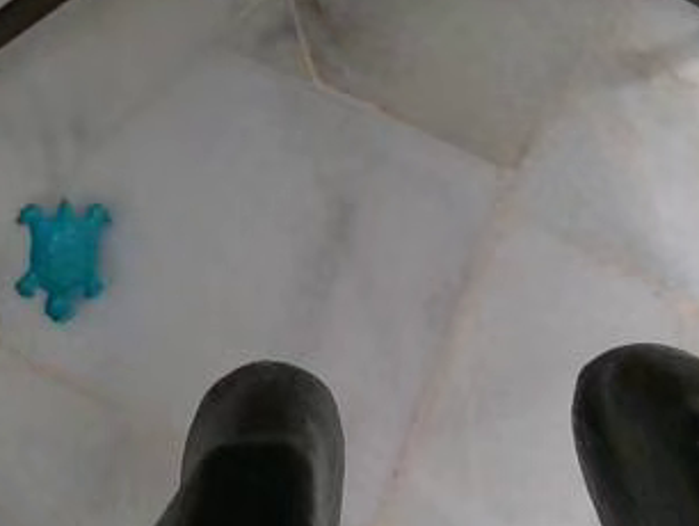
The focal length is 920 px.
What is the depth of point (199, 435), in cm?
9.0
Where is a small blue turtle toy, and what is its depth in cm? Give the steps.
Pixel: (60, 254)
Edges: (60, 321), (64, 202)
Span in pixels = √((64 - 60)² + (321 - 202)²) = 119 px
Actual span ≈ 8.7 cm
Distance from the camera = focal length × actual span / span in pixels = 920 × 8.7 / 119 = 67.3 cm
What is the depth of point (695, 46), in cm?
66.9
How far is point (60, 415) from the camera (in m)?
0.656
